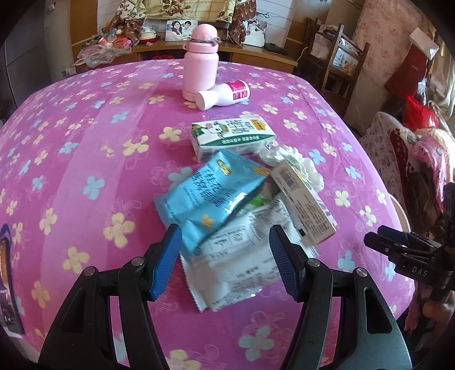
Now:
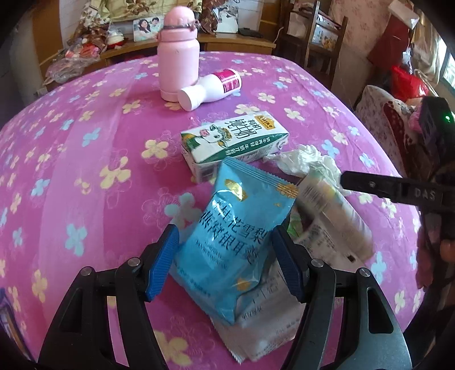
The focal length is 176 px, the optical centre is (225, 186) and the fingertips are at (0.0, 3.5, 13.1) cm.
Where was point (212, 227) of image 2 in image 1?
[199, 182]
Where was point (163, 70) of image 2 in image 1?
[186, 74]
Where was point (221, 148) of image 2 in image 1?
[219, 138]
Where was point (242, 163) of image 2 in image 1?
[233, 152]
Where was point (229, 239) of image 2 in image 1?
[209, 194]
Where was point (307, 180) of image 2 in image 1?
[279, 168]
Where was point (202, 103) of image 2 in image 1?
[214, 105]
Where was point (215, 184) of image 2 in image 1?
[208, 159]
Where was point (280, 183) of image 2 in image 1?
[257, 166]
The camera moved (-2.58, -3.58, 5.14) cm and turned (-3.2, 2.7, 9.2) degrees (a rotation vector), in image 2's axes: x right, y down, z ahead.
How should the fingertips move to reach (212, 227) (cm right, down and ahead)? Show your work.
Match in image 1: (199, 182)
Lens distortion: small
Corrected for the turn = (199, 182) rotated by (3.2, -2.7, -9.2) degrees = (189, 177)
Shift in y = 177 - 227 = -50 px
Pixels from centre = 177 - 186 = -9 px
Depth = (focal length * move down - pixels from centre * move ahead) / shift = (176 * (-3.58) - (-9) * 5.14) / (-50) = (-630.08 - (-46.26)) / (-50) = -583.82 / (-50) = 11.7 cm
Right of the camera = (x - centre x) * depth / focal length = (212 - 225) * 11.7 / 176 = -0.9 cm
Down from the camera = (y - centre y) * depth / focal length = (227 - 186) * 11.7 / 176 = 2.7 cm
Offset = (right, down, depth) - fingertips = (-0.9, 2.7, 11.7) - (0.0, 3.5, 13.1) = (-0.9, -0.8, -1.4) cm
Between the fingers? maybe
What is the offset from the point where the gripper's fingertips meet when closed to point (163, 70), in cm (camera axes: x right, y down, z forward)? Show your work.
Match in image 1: (186, 74)
Lens distortion: too large to triangulate
Depth by eye ~ 22.0 cm
Right of the camera ~ -9.8 cm
Down from the camera ~ -18.3 cm
Offset = (right, down, depth) - fingertips = (-9.8, -18.3, 22.0) - (0.0, 3.5, 13.1) = (-9.8, -21.8, 8.9) cm
Between the fingers? no
